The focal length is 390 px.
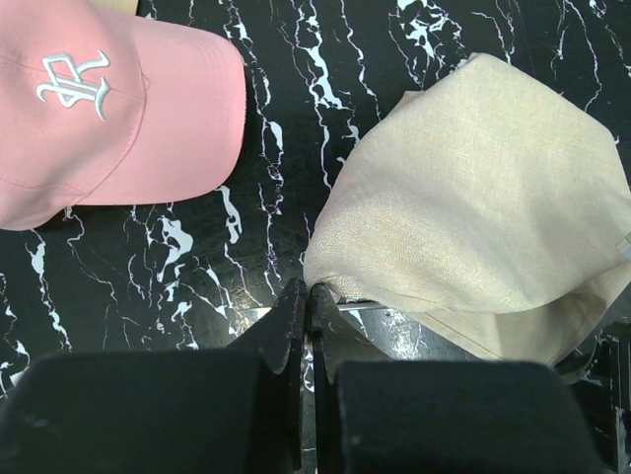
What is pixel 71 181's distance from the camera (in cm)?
29.1

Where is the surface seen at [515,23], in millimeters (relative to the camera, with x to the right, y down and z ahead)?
(183, -201, 351)

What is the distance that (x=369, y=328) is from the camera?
97 mm

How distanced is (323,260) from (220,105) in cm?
19.3

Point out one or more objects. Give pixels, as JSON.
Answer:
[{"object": "napkin", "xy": [473, 217]}]

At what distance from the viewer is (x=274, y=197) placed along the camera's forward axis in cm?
34.5

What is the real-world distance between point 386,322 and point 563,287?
0.142m

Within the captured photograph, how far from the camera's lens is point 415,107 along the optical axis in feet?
0.929

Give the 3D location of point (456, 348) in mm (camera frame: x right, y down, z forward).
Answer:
(126, 97, 345)

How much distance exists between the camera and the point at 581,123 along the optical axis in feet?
0.979

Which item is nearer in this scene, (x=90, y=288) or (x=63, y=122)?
(x=63, y=122)

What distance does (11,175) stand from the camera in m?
0.256

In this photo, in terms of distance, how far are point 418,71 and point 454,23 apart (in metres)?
0.057

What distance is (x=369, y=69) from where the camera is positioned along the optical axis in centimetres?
34.9

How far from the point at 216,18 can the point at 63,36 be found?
14.2 cm

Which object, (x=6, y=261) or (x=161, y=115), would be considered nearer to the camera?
(x=161, y=115)

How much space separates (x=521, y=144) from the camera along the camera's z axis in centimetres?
29.6

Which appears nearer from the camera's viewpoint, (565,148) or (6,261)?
(565,148)
